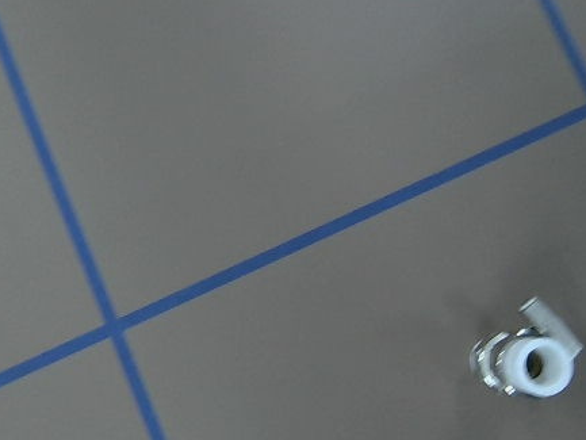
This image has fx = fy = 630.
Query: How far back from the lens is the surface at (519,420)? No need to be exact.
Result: 45 centimeters
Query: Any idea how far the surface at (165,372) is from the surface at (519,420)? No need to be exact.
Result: 26 centimeters
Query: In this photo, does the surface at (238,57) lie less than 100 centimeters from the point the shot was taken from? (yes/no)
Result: Yes
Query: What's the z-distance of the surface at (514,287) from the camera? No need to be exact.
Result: 47 centimeters
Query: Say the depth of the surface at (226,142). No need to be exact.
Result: 49 centimeters
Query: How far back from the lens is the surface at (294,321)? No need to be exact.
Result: 46 centimeters
